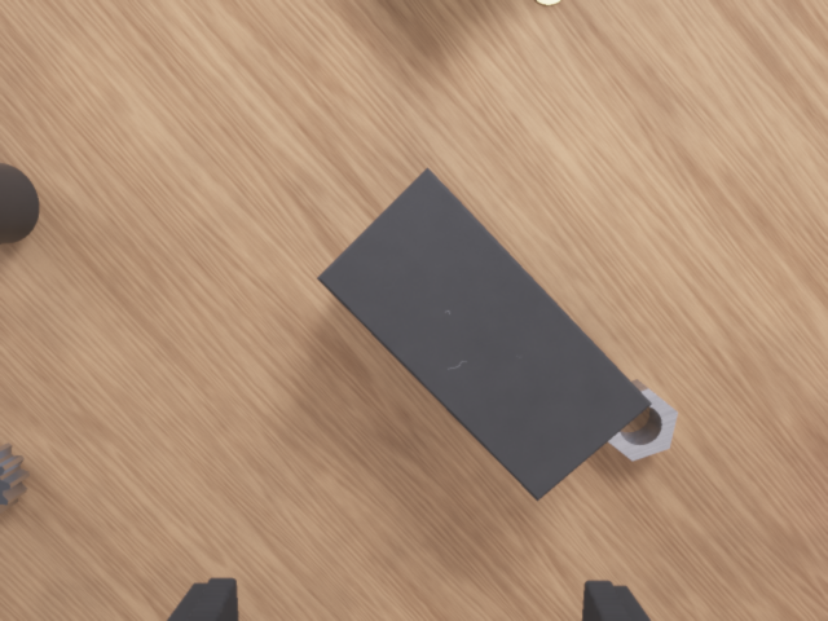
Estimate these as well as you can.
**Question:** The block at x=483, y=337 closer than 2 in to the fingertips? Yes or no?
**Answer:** no

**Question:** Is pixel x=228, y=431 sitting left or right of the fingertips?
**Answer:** Left, I think.

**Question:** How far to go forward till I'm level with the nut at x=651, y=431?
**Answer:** It's 15.8 cm.

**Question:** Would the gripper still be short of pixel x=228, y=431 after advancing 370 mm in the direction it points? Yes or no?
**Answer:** no

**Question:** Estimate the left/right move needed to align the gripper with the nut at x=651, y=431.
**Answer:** Approximately 11.9 cm to the right.

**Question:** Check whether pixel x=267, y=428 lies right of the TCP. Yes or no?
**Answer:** no

